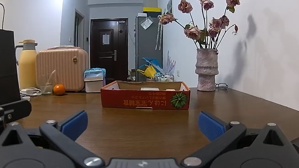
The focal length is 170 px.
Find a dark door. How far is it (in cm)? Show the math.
Position in the image: (108, 48)
Edges: (90, 50), (127, 51)
Apparent size = √((127 - 90)² + (51 - 50)²) = 37 px
Physical size ≈ 115.2 cm
Distance from the camera = focal length × physical size / apparent size = 170 × 115.2 / 37 = 529.3 cm
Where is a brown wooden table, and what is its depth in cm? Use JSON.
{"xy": [143, 131], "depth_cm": 40.8}
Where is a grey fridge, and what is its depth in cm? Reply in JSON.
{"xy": [148, 46], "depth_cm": 342.7}
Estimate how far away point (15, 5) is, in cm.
263.4
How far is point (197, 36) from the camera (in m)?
0.753
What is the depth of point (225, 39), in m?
1.022
